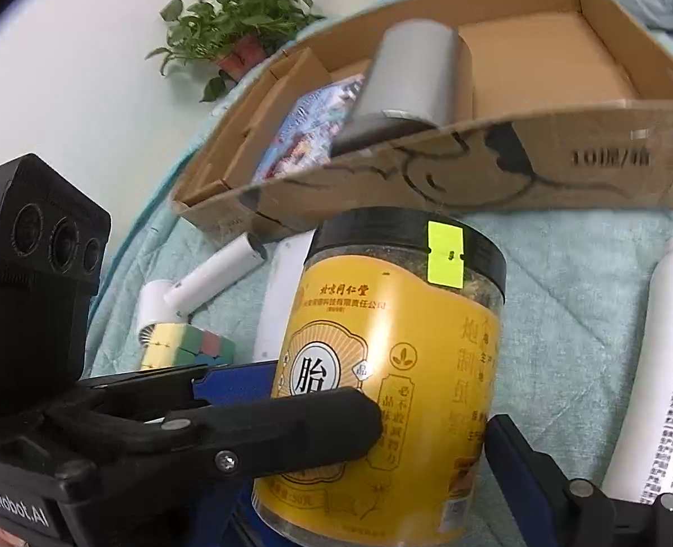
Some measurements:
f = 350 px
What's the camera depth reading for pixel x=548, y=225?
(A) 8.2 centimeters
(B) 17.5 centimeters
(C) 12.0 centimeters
B
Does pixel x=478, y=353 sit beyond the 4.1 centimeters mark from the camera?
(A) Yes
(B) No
A
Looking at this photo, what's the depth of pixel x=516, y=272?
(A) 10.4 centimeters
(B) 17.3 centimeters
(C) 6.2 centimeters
B
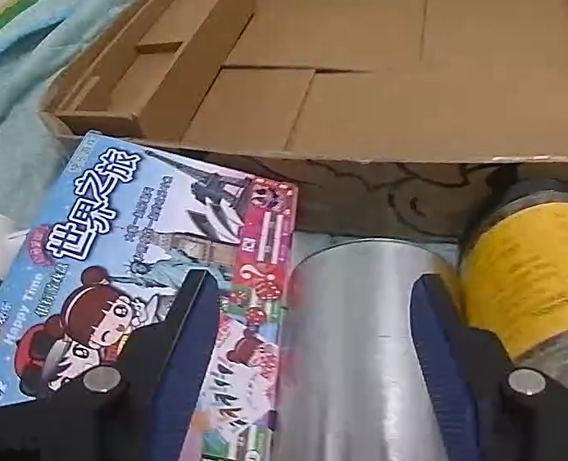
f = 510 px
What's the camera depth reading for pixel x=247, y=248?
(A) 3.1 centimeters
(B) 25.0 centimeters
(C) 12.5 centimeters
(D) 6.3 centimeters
B
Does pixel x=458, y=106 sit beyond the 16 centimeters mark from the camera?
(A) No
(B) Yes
B
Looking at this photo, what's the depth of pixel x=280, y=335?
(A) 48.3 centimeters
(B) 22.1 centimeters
B
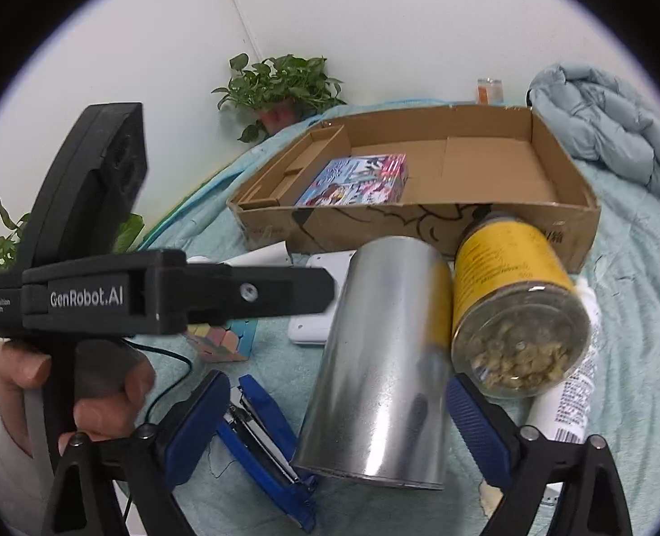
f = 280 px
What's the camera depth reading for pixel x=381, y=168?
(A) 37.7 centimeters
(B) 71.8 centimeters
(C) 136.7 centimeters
A
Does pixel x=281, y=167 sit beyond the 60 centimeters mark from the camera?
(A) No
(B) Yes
A
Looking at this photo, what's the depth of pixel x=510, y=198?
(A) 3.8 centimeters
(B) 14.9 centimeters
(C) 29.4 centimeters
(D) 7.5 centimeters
C
